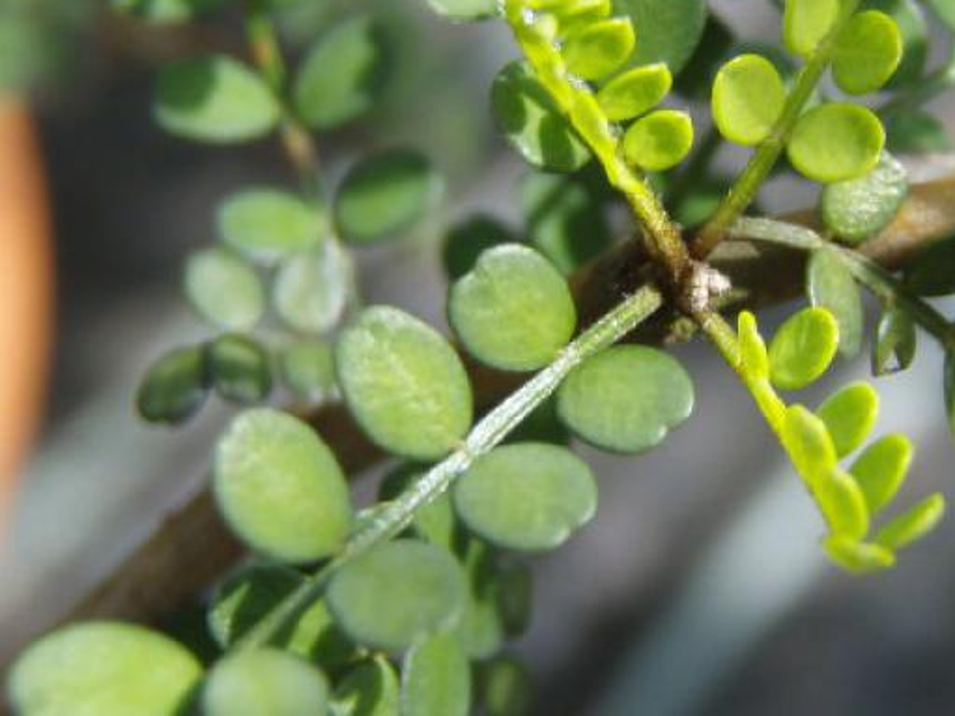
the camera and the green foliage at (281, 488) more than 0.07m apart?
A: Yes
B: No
A

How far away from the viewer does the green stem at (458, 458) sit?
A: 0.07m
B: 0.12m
B

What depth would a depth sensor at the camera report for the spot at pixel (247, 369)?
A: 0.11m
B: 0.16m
B

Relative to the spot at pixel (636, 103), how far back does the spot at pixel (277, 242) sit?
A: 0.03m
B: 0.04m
B

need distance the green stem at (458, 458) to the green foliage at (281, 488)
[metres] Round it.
0.01m

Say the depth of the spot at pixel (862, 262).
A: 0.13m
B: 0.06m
A

